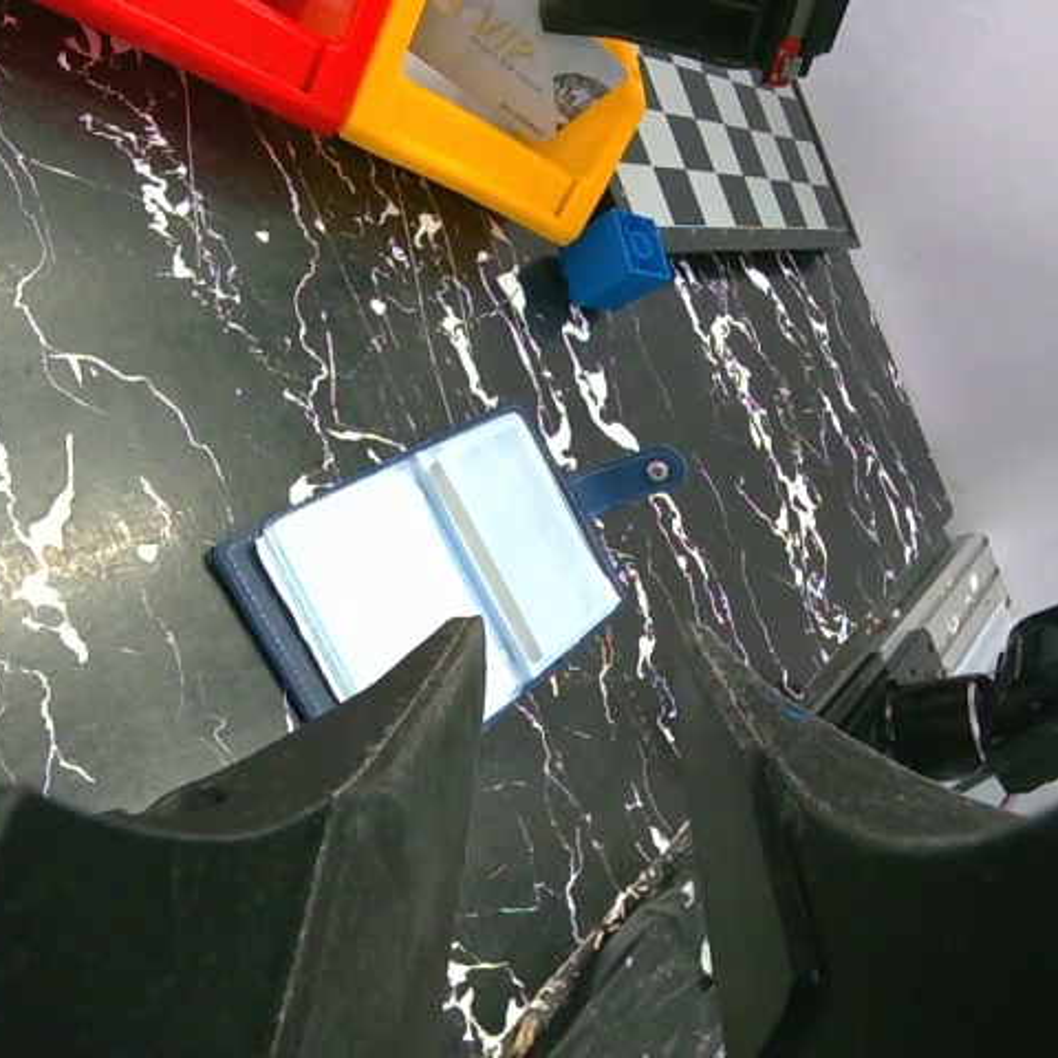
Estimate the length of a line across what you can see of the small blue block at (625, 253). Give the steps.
Real size ~ 5.1 cm
Edges: (567, 282), (660, 236)
Apparent size = sqrt((660 - 567)**2 + (282 - 236)**2) = 104 px
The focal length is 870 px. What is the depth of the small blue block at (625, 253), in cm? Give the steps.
Distance from the camera = focal length * real size / apparent size = 870 * 5.1 / 104 = 42.7 cm
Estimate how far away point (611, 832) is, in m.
0.356
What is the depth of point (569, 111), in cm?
36.9
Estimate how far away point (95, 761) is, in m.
0.227
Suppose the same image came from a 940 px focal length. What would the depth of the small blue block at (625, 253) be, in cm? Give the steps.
Distance from the camera = focal length * real size / apparent size = 940 * 5.1 / 104 = 46.1 cm
